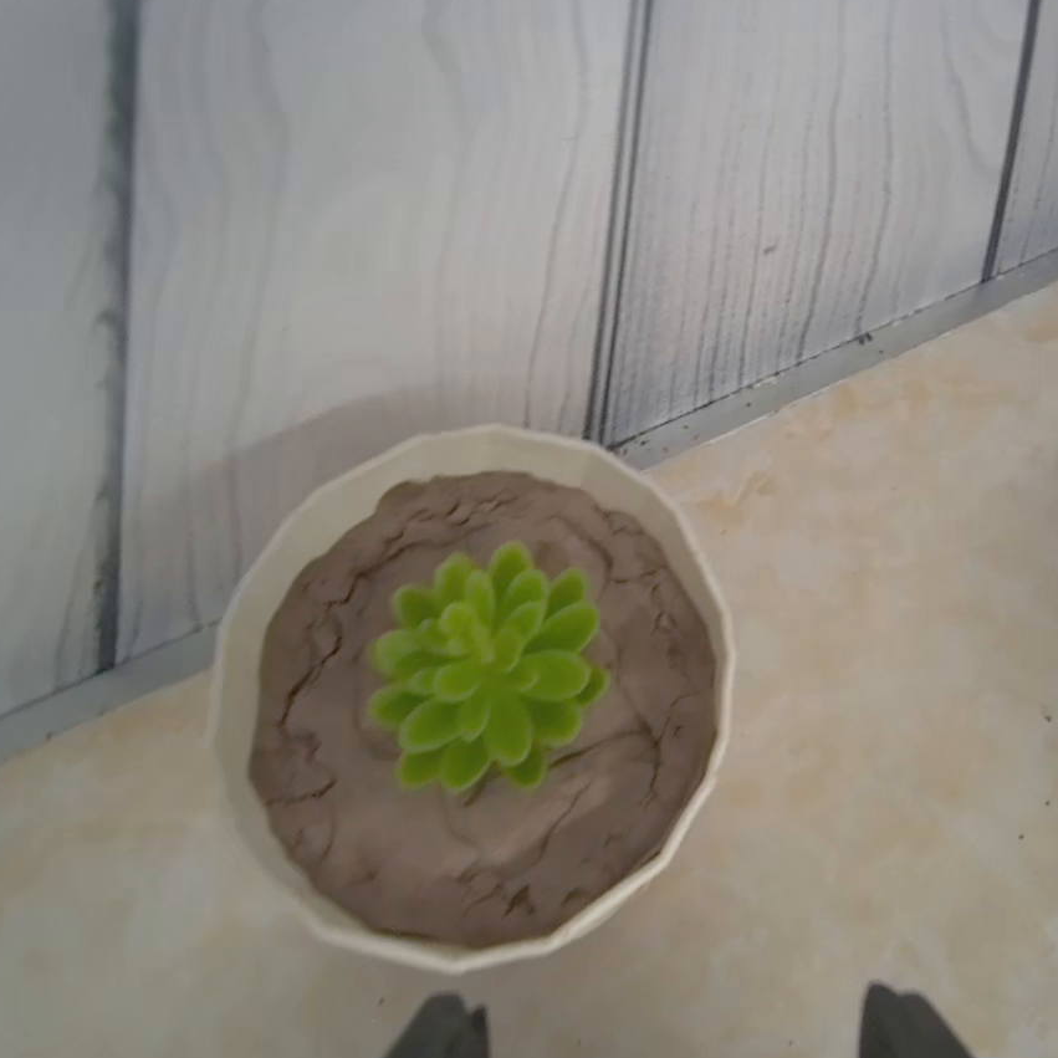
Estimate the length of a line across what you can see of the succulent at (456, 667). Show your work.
True size ~ 5.4 cm
Edges: (381, 672), (585, 661)
Apparent size = sqrt((585 - 381)**2 + (672 - 661)**2) = 204 px
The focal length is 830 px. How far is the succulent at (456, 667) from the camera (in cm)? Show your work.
Depth = focal length * true size / apparent size = 830 * 5.4 / 204 = 22.0 cm
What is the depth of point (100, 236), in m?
0.22
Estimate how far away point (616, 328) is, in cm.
33.5
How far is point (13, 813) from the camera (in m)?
0.32
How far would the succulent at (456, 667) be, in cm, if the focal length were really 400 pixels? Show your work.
Depth = focal length * true size / apparent size = 400 * 5.4 / 204 = 10.6 cm
